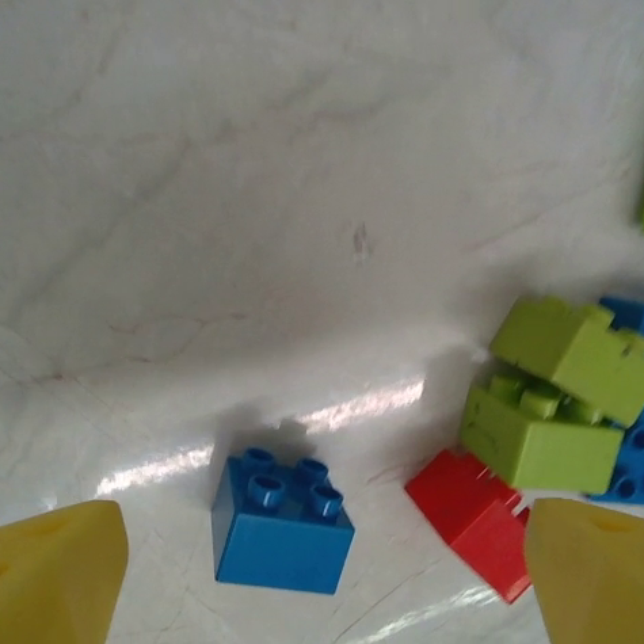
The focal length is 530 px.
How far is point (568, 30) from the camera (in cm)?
15.2
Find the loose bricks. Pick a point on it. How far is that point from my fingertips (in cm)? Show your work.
Where the fingertips would meet: at (324, 528), depth ≈ 9.3 cm
Loose bricks: at (281, 521), depth ≈ 12.8 cm
Ahead = object depth - fingertip depth = 12.8 - 9.3 = 3.5 cm
Right of the fingertips ≈ -1.0 cm
Down from the fingertips ≈ 1.2 cm
Straight-line distance = √(ahead² + right² + down²) = √(3.5² + (-1.0)² + 1.2²) = 3.8 cm
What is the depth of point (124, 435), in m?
0.147
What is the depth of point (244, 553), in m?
0.128
